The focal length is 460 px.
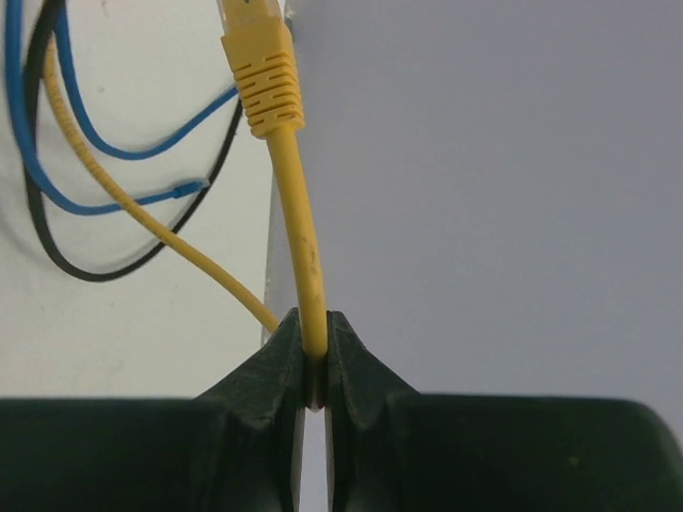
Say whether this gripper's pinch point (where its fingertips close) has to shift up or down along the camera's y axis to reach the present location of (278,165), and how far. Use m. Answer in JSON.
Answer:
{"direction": "up", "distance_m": 0.036}

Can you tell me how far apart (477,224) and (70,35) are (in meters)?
0.38

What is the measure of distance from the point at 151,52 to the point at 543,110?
319 millimetres

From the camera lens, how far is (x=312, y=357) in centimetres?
9.5

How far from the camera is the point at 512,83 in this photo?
405 millimetres

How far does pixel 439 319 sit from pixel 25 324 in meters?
0.42

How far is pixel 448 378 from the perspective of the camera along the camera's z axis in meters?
0.60

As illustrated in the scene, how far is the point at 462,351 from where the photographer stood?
57.2 centimetres

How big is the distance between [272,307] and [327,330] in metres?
0.60

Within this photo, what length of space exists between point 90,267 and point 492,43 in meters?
0.37

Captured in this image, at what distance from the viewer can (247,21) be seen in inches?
3.65

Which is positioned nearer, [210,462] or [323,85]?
[210,462]

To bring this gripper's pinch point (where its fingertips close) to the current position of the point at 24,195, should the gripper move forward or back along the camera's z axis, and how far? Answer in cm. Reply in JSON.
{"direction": "forward", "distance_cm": 11.9}

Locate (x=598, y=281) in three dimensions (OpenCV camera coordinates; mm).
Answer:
(246, 24, 451)

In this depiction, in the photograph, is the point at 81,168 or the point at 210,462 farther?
the point at 81,168

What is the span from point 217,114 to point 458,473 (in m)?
0.42

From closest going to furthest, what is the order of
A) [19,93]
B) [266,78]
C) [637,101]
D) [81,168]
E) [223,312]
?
[266,78]
[19,93]
[81,168]
[637,101]
[223,312]

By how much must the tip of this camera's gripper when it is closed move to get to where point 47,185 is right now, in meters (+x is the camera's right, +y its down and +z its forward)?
(-0.171, -0.061, 0.124)

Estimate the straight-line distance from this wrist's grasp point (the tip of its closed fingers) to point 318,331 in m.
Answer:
0.04

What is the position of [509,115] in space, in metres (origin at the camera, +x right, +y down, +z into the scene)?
(0.150, -0.125, 0.418)

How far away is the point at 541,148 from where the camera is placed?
0.42 meters

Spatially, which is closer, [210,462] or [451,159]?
[210,462]

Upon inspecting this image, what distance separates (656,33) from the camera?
1.128ft

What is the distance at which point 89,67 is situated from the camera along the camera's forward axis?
10.81 inches

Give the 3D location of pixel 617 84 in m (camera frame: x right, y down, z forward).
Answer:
(0.217, -0.135, 0.370)

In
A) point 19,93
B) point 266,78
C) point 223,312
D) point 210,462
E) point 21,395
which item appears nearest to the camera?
point 210,462

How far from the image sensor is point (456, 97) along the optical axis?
0.43m
